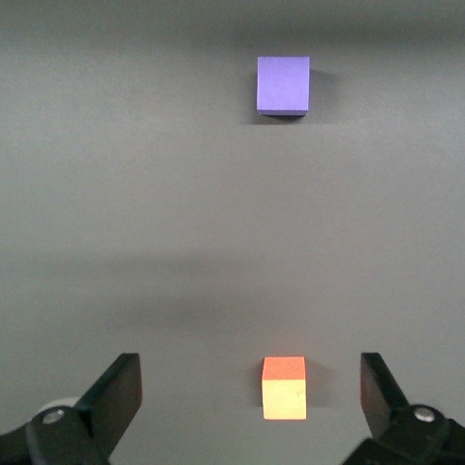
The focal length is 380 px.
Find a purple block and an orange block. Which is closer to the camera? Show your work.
Purple block: at (284, 86), depth ≈ 44.0 cm
Orange block: at (284, 388), depth ≈ 51.8 cm
Comparison: 44.0 < 51.8
Closer to the camera: purple block
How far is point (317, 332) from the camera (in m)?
0.560
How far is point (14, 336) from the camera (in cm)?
59.0
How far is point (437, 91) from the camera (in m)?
0.484
